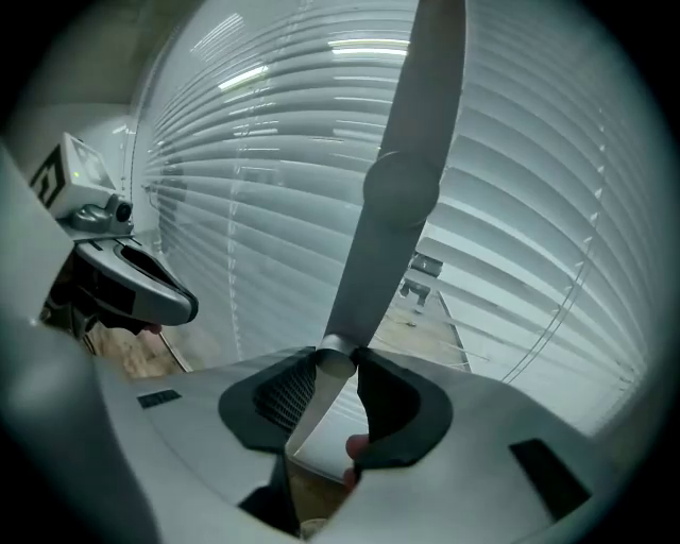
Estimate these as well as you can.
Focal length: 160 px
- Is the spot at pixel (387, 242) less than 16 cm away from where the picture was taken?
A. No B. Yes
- B.
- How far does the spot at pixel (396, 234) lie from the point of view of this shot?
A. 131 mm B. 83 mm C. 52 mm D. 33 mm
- B.
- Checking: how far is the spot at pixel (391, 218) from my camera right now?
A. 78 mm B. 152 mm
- A.
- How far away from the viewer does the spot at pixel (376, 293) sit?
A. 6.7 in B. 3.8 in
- B.
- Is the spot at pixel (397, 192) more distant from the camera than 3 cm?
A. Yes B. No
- A.
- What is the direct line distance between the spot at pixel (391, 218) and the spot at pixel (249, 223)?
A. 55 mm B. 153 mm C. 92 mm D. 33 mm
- B.
